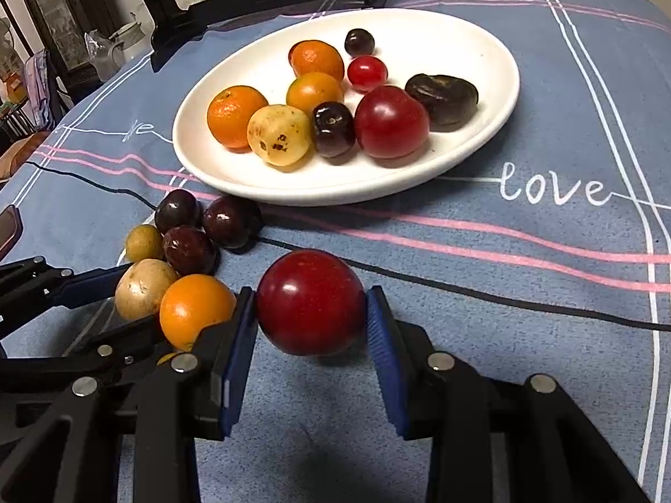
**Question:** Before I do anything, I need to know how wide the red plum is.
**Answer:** 3.6 cm

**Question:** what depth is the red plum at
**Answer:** 10.5 cm

